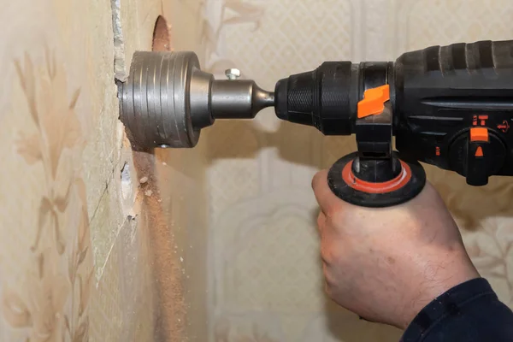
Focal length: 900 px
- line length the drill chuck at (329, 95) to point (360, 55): 0.22 meters
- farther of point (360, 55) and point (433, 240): point (360, 55)
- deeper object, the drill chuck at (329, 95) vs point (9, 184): the drill chuck at (329, 95)
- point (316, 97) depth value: 0.61 meters
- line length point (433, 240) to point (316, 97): 0.13 meters
